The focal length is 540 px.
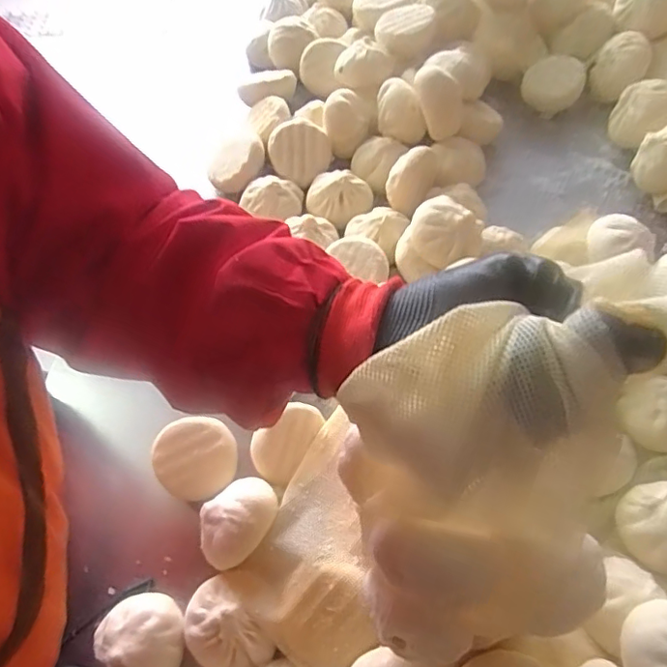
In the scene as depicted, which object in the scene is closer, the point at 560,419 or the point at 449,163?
the point at 560,419

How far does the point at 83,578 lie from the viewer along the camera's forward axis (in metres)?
0.460

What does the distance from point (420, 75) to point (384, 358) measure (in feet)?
1.831

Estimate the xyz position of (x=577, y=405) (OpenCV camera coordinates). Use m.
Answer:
(0.102, 0.032, 0.227)

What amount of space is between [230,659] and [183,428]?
203 millimetres

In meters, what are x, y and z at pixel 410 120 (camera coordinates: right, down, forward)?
(0.091, -0.251, 0.704)

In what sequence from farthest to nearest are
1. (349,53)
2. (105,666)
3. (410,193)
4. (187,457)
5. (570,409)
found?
(349,53)
(410,193)
(187,457)
(105,666)
(570,409)

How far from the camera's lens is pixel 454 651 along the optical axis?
0.317 metres

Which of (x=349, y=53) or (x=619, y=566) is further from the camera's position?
(x=349, y=53)

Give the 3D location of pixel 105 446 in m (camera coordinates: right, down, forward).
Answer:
(-0.233, 0.117, 0.534)

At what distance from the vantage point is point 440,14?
77.6 cm

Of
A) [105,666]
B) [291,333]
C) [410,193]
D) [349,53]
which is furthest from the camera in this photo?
[349,53]

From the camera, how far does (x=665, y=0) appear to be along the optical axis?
2.478ft

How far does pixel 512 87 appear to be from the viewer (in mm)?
794

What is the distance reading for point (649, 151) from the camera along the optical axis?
65.3 centimetres

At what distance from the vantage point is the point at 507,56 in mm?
792

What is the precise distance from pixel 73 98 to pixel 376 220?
0.394 m

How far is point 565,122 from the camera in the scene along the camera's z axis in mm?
767

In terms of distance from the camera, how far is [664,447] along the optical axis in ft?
1.618

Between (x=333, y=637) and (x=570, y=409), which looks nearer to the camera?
(x=570, y=409)

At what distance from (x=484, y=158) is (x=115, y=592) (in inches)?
25.24

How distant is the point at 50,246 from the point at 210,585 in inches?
11.50

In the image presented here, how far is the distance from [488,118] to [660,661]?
0.626m
